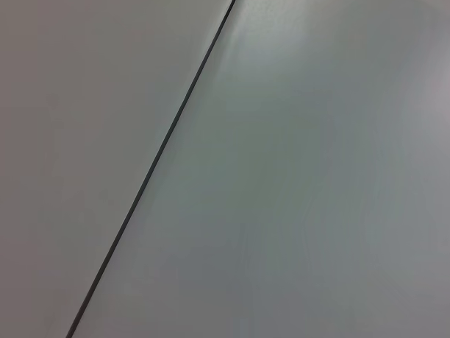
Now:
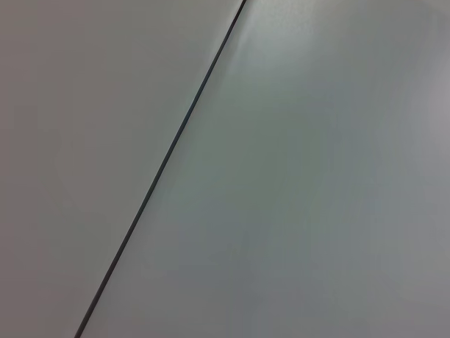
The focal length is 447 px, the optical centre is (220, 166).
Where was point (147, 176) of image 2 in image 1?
[139, 172]
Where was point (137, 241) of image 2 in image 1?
[129, 237]
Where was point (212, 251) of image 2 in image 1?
[205, 247]
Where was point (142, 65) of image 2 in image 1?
[133, 61]
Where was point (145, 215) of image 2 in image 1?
[138, 211]
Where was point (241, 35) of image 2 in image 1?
[233, 31]
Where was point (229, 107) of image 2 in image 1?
[221, 103]
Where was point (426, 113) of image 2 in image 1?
[416, 108]
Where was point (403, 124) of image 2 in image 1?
[394, 120]
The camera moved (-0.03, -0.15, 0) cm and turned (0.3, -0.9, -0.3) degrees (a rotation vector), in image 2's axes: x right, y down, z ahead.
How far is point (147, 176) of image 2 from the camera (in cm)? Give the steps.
Same point in image 1: (139, 172)
Lens distortion: small
Without the rotation = (139, 172) rotated by (-0.3, 0.9, 0.3) degrees = (146, 174)
Parallax in y = 174 - 176 = -2 px, too small to triangulate
Depth by eye ≈ 39.6 cm
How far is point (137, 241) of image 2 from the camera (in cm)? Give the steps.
Same point in image 1: (129, 237)
Lens distortion: small
Without the rotation = (129, 237) rotated by (-0.3, 0.9, 0.3) degrees = (136, 239)
Parallax in y = 239 - 241 = -2 px, too small to triangulate
Depth by eye ≈ 37.9 cm
